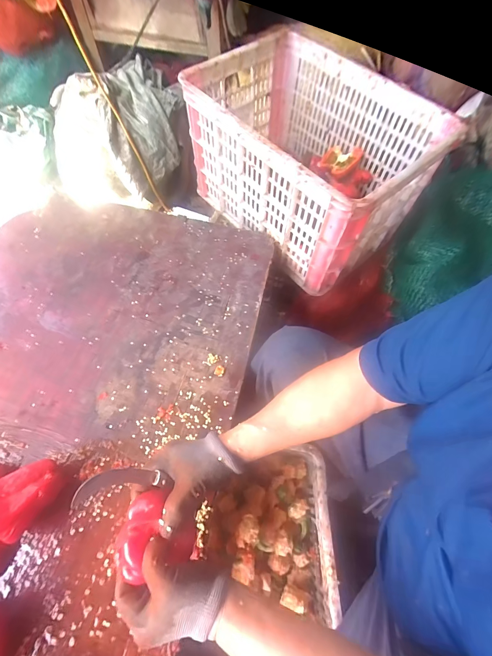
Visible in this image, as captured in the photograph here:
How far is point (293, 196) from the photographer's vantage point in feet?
1.886

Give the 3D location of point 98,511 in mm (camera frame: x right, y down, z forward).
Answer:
(-222, 277, 447)

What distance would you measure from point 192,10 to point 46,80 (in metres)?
0.584

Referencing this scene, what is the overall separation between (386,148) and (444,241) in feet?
0.850

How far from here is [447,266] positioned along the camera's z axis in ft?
2.117

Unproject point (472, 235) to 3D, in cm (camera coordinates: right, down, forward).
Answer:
(52.1, -21.3, 68.2)

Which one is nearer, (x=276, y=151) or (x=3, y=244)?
(x=276, y=151)

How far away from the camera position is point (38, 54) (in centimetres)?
97.4

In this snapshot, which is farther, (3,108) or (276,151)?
(3,108)

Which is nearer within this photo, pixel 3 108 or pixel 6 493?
pixel 6 493

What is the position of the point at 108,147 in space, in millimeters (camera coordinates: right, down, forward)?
(-439, -579, 949)

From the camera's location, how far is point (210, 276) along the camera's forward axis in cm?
66.0

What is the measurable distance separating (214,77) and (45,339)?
2.186 feet

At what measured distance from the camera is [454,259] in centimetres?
64.2

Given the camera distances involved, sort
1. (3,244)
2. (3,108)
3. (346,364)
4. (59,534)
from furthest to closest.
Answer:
(3,108) > (3,244) > (59,534) > (346,364)

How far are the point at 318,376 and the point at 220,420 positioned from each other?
20.8 cm

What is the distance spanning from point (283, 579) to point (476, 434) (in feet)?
1.643

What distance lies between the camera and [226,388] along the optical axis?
54.5 cm

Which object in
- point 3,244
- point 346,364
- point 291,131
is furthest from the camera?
point 291,131

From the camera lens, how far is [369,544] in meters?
0.684

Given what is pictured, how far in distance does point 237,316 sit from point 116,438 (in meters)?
0.312

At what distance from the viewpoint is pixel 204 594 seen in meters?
0.299

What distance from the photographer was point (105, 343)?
578 millimetres
